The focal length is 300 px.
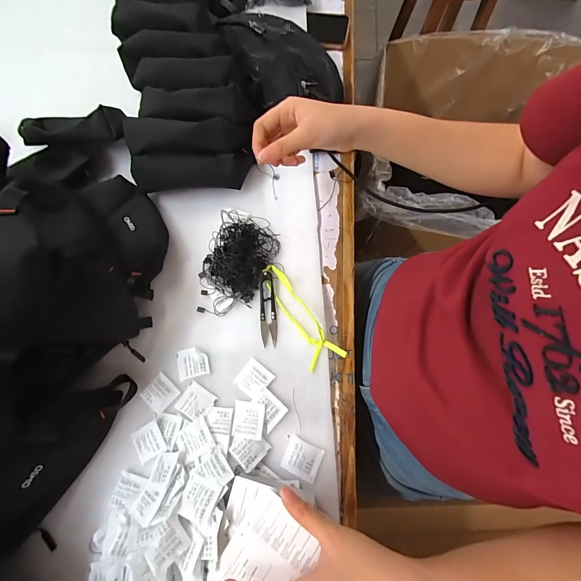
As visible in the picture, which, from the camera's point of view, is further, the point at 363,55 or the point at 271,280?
the point at 363,55

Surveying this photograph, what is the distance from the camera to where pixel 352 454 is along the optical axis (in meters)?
0.369

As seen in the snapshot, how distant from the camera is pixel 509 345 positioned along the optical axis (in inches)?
8.79

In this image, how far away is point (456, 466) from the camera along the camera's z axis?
0.307m

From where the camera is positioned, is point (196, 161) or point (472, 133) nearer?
point (472, 133)

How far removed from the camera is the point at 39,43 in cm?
57.5

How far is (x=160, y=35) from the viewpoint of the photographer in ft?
1.475

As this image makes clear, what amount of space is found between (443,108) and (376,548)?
113.6 centimetres

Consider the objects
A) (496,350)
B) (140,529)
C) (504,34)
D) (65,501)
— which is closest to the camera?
(496,350)

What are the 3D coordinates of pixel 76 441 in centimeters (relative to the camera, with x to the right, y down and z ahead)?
(-25.6, 18.0, 35.4)

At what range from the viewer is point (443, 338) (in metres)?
0.279

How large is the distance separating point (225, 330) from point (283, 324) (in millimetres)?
82

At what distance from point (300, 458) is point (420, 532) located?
548 mm

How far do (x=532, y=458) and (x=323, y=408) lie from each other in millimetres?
223

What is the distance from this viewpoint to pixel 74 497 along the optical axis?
0.376m

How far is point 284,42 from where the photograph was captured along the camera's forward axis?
48.9 centimetres

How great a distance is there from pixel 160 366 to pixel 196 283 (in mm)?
126

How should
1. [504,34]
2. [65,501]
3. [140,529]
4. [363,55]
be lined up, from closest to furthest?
1. [140,529]
2. [65,501]
3. [504,34]
4. [363,55]

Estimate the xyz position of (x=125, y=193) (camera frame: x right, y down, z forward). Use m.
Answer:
(-0.257, -0.151, 0.461)

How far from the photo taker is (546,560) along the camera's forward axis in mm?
256

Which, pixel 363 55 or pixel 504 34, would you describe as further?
pixel 363 55

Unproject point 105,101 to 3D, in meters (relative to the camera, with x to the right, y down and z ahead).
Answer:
(-0.399, -0.408, 0.638)

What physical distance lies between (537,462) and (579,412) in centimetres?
5.2
